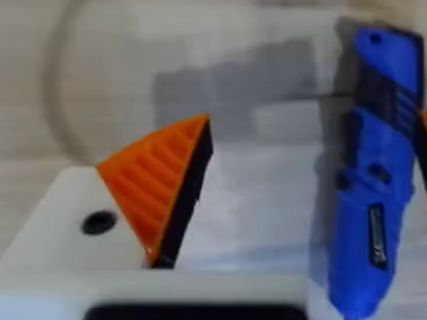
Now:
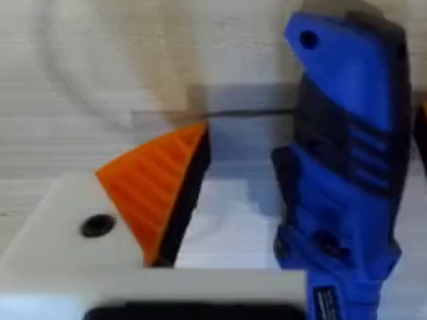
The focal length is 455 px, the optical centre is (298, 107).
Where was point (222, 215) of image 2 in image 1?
[293, 174]
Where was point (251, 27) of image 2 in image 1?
[322, 40]
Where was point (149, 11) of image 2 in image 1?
[260, 30]
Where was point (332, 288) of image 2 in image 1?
[384, 204]
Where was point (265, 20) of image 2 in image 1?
[330, 35]
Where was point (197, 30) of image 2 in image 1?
[289, 42]
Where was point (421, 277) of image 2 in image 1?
[422, 213]
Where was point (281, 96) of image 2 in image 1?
[337, 85]
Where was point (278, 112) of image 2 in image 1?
[335, 96]
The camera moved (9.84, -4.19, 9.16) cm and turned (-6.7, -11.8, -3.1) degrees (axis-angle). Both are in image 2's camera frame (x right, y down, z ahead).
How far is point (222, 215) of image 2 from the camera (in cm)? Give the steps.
Match in image 1: (293, 174)
Lens distortion: small
Corrected for the turn = (293, 174) rotated by (6.7, 11.8, 3.1) degrees = (385, 123)
Disparity in x = 385 - 222 = 163 px
Pixels from centre = 385 - 298 = 87 px
Depth = (focal length * move right - pixels from centre * move ahead) / disparity = (455 * 9.84 - 87 * 9.16) / 163 = (4477.2 - 796.92) / 163 = 3680.28 / 163 = 22.6 cm
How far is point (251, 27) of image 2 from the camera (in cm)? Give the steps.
Match in image 1: (322, 40)
Lens distortion: small
Corrected for the turn = (322, 40) rotated by (6.7, 11.8, 3.1) degrees = (426, -15)
Disparity in x = 426 - 251 = 175 px
Pixels from centre = 426 - 298 = 128 px
Depth = (focal length * move right - pixels from centre * move ahead) / disparity = (455 * 9.84 - 128 * 9.16) / 175 = (4477.2 - 1172.48) / 175 = 3304.72 / 175 = 18.9 cm
